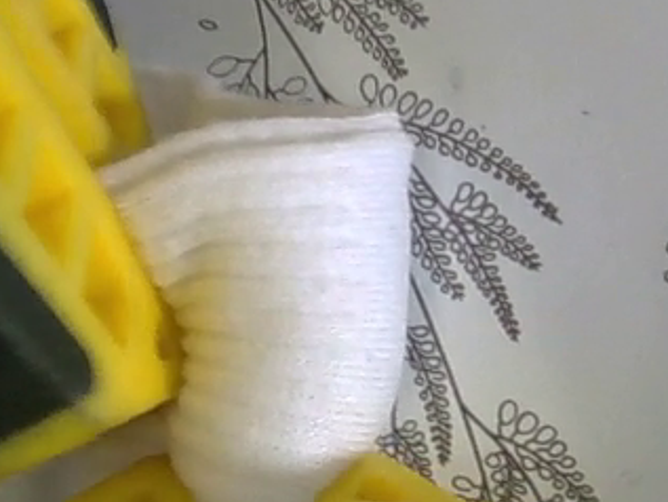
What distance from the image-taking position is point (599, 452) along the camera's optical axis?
0.093 m

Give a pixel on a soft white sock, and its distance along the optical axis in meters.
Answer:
(283, 264), 0.083 meters

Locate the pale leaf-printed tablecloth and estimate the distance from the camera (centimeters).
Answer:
(652, 117), 9.2 centimeters

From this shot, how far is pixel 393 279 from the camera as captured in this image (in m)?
0.089

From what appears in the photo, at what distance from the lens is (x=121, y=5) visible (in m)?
0.119

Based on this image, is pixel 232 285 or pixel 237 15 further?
pixel 237 15

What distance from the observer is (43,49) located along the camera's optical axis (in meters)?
0.073

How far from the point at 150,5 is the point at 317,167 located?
0.051 metres

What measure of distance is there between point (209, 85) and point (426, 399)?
0.167 ft

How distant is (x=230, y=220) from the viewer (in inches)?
3.24

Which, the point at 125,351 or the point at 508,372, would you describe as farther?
the point at 508,372

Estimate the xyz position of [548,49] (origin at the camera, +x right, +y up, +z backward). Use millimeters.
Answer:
(24, 23, -96)

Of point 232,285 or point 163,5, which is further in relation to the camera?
point 163,5

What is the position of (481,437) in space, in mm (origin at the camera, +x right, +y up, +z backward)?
(16, -21, -98)

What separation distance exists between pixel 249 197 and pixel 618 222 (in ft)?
0.133

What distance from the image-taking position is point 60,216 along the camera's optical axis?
6.8cm

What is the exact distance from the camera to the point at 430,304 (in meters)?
0.100

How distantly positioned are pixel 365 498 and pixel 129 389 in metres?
0.026

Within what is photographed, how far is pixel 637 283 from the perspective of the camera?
0.302 ft
